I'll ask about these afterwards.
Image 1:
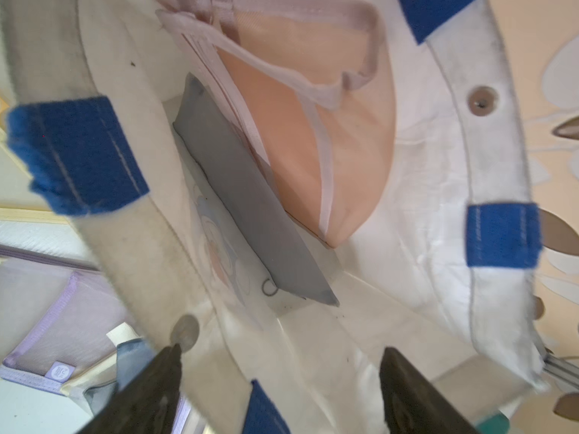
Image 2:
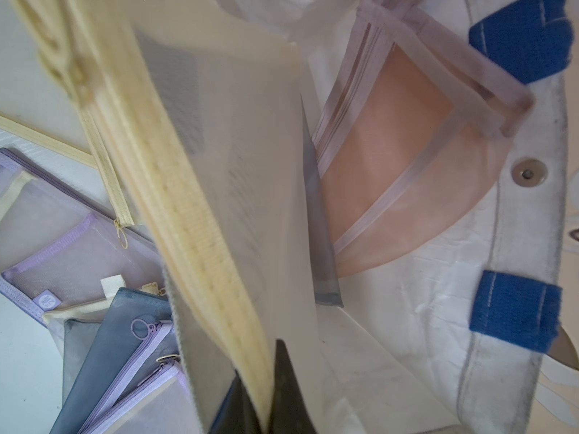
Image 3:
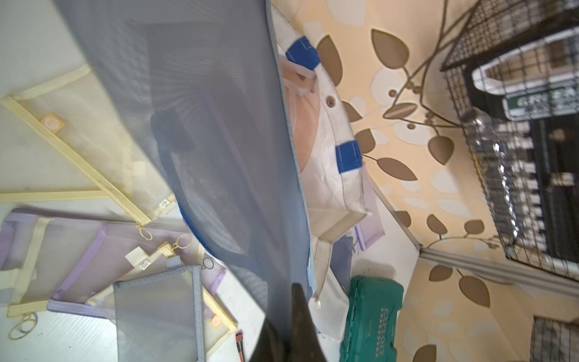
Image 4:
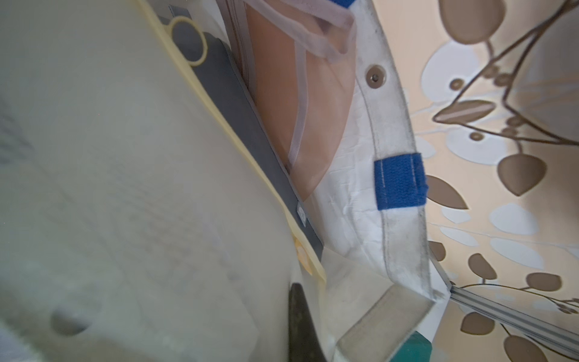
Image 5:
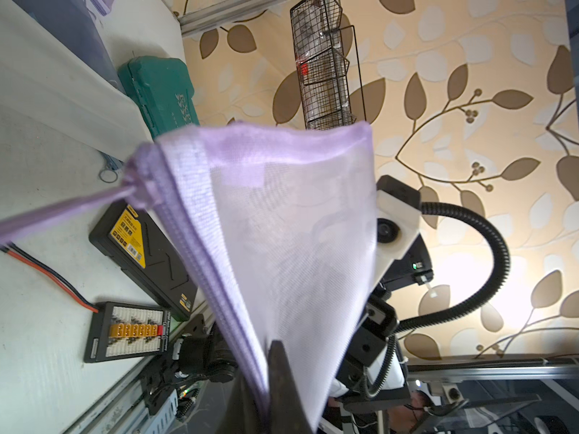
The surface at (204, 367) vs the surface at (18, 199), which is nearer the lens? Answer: the surface at (18, 199)
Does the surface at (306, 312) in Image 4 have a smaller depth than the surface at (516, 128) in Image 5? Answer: yes
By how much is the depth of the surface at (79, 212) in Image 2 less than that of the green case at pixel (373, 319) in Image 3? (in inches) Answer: 11.4in
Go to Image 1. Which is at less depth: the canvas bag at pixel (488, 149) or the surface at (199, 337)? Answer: the surface at (199, 337)
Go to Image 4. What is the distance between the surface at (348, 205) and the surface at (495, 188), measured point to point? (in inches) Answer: roughly 13.2in
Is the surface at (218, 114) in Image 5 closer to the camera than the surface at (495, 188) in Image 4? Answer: no
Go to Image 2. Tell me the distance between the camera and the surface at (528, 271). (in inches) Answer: roughly 6.3in
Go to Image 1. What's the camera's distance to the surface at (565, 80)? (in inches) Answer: roughly 10.8in
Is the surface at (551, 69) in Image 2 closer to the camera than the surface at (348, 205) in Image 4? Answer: yes
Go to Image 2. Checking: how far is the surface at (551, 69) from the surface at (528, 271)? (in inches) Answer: roughly 4.1in
